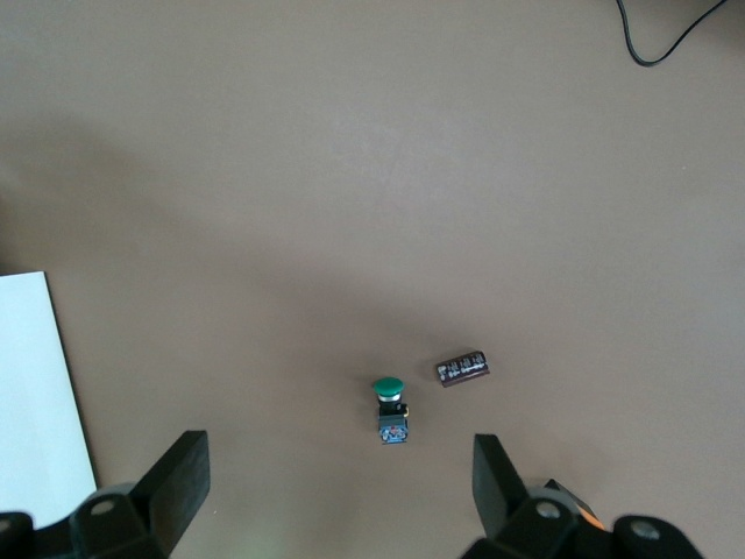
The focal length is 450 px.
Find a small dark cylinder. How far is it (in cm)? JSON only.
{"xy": [463, 368], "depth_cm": 56.2}
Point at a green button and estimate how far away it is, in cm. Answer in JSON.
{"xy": [391, 411], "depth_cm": 57.7}
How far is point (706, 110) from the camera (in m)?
0.529
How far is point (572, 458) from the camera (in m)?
0.599
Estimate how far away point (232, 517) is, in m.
0.629
